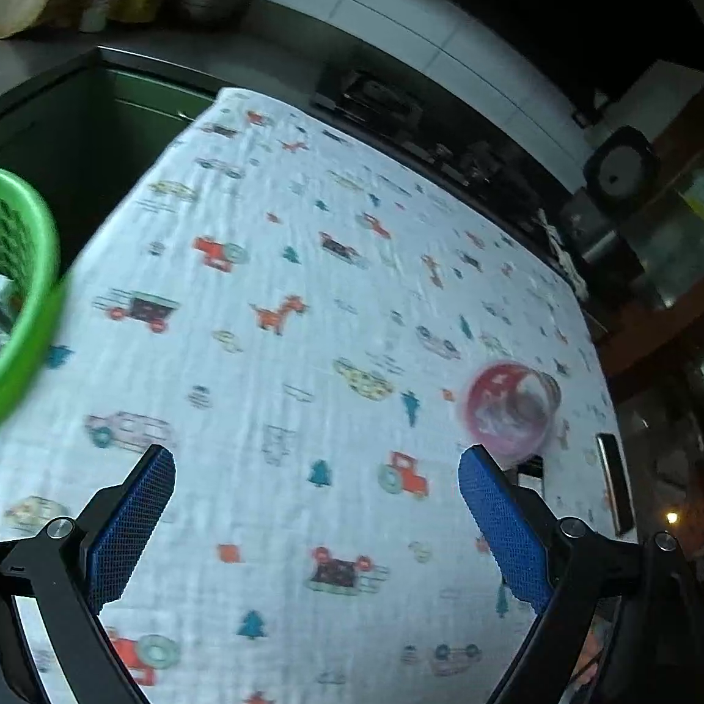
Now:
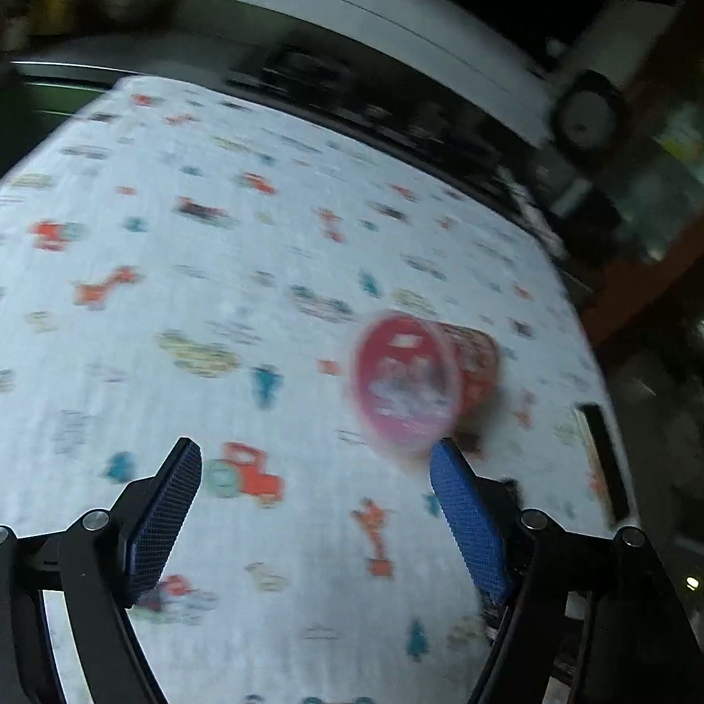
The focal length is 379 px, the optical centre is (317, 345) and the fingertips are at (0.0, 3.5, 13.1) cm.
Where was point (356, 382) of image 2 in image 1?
[467, 408]
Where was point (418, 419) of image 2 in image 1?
[502, 437]
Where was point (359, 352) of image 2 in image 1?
[472, 385]
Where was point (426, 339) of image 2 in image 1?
[512, 378]
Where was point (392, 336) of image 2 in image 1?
[494, 375]
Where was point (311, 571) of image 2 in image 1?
[445, 547]
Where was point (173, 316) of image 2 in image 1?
[341, 346]
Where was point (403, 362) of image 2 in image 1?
[493, 394]
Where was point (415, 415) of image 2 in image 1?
[499, 434]
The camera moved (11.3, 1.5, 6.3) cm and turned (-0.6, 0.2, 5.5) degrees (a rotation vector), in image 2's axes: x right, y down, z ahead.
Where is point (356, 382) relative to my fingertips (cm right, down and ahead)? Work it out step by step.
In image 1: (467, 408)
Lens distortion: too large to triangulate
Depth ≈ 25.9 cm
Right of the camera = (x - centre x) × depth / focal length = (356 - 317) × 25.9 / 379 = 2.7 cm
Down from the camera = (y - centre y) × depth / focal length = (382 - 345) × 25.9 / 379 = 2.5 cm
From the fingertips = (right, down, depth) - fingertips = (2.7, 2.5, 25.9) - (0.0, 3.5, 13.1) = (2.7, -1.0, 12.8) cm
Between the fingers? no
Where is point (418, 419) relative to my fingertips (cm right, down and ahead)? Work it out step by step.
In image 1: (502, 437)
Lens distortion: too large to triangulate
Depth ≈ 21.6 cm
Right of the camera ≈ 6.0 cm
Down from the camera ≈ 4.4 cm
From the fingertips = (right, down, depth) - fingertips = (6.0, 4.4, 21.6) - (0.0, 3.5, 13.1) = (6.0, 0.9, 8.5) cm
Between the fingers? no
